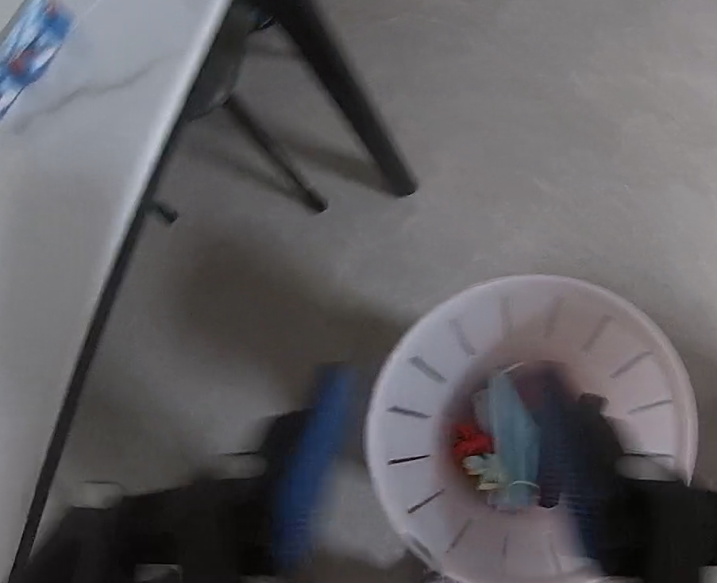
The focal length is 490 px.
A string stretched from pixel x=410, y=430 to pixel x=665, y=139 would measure 880 millimetres.
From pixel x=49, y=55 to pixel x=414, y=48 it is 1028 millimetres.
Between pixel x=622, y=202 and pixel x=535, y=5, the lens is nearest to pixel x=622, y=202.
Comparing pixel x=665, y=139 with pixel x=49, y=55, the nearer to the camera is pixel x=49, y=55.
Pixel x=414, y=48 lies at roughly 1142 millimetres from the camera.
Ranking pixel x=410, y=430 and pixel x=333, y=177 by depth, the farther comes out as pixel x=333, y=177.
